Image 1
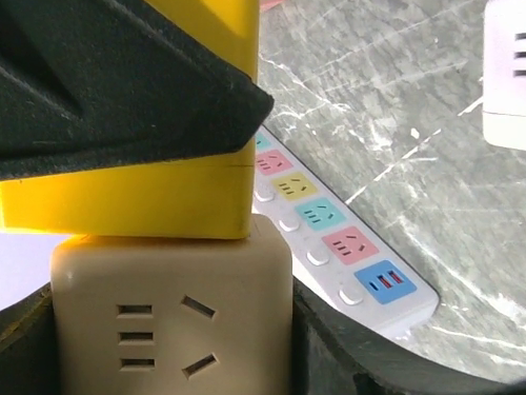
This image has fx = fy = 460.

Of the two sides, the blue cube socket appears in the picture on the right.
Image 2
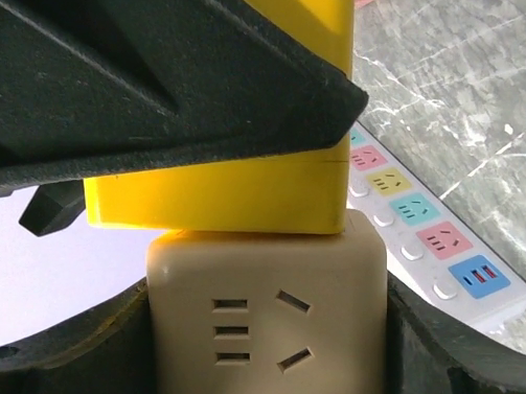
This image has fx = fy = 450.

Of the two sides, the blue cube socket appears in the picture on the right.
